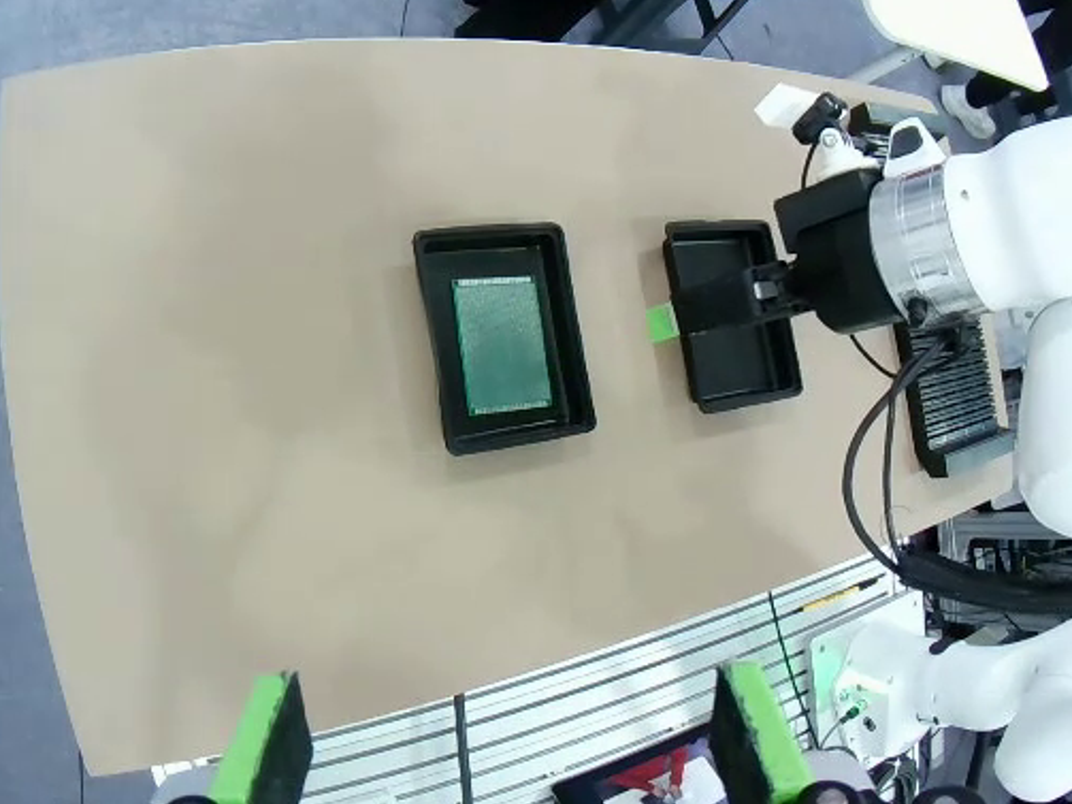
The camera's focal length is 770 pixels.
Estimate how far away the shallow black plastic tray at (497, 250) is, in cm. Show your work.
Actual span ≈ 19.0 cm
Opposite edges: (487, 227), (522, 444)
Apparent span = √((522 − 487)² + (444 − 227)²) = 220 px
Depth = focal length × actual span ÷ apparent span = 770 × 19.0 ÷ 220 = 66.5 cm
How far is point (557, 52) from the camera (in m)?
0.708
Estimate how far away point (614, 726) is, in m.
0.852
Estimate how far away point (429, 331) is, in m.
0.617
